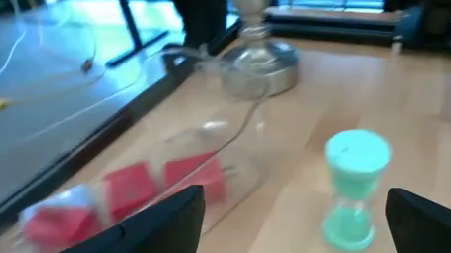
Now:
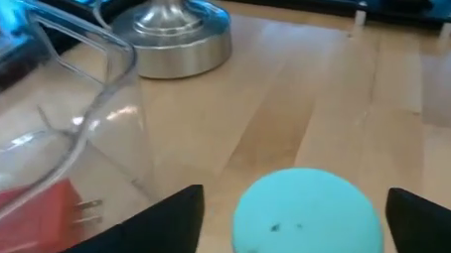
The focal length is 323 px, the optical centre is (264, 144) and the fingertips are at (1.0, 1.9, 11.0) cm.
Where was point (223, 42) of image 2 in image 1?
[295, 71]
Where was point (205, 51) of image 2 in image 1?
[282, 78]
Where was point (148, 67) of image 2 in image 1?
[244, 91]
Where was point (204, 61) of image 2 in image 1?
[282, 84]
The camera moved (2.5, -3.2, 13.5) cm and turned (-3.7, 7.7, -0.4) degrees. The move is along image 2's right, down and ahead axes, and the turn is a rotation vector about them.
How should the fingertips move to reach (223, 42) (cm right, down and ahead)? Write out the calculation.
In image 1: (295, 71)
Lens distortion: small
Without the rotation = (295, 71) rotated by (3.7, -7.7, 0.4) degrees = (252, 49)
Disparity in x = 252 - 223 = 29 px
Pixels from centre = 252 - 264 = -12 px
Depth = (focal length * move right - pixels from centre * move ahead) / disparity = (323 * 2.5 - (-12) * 13.5) / 29 = (807.5 - (-162)) / 29 = 969.5 / 29 = 33.4 cm
Right of the camera = (x - centre x) * depth / focal length = (223 - 264) * 33.4 / 323 = -4.2 cm
Down from the camera = (y - centre y) * depth / focal length = (42 - 144) * 33.4 / 323 = -10.5 cm
Offset = (right, down, depth) - fingertips = (-4.2, -10.5, 33.4) - (1.0, 1.9, 11.0) = (-5.2, -12.4, 22.4) cm
Between the fingers? no
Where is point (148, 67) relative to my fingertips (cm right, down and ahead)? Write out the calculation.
In image 1: (244, 91)
Lens distortion: small
Without the rotation = (244, 91) rotated by (3.7, -7.7, 0.4) degrees = (200, 68)
Disparity in x = 200 - 148 = 52 px
Pixels from centre = 200 - 264 = -64 px
Depth = (focal length * move right - pixels from centre * move ahead) / disparity = (323 * 2.5 - (-64) * 13.5) / 52 = (807.5 - (-864)) / 52 = 1671.5 / 52 = 32.1 cm
Right of the camera = (x - centre x) * depth / focal length = (148 - 264) * 32.1 / 323 = -11.5 cm
Down from the camera = (y - centre y) * depth / focal length = (67 - 144) * 32.1 / 323 = -7.7 cm
Offset = (right, down, depth) - fingertips = (-11.5, -7.7, 32.1) - (1.0, 1.9, 11.0) = (-12.5, -9.6, 21.1) cm
Between the fingers? no
